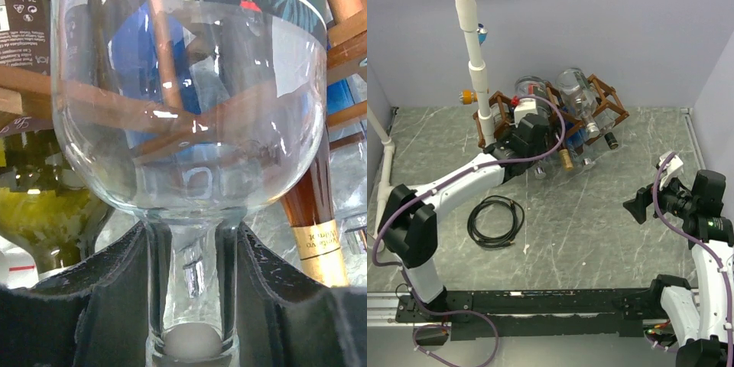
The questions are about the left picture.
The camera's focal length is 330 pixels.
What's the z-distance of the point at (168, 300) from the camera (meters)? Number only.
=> 0.111
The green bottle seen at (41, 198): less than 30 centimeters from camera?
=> yes
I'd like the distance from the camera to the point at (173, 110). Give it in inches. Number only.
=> 3.5
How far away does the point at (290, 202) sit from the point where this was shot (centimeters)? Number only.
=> 21.8
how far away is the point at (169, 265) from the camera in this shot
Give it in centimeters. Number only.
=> 10.9
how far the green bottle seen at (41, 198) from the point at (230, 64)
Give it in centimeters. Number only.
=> 12.2
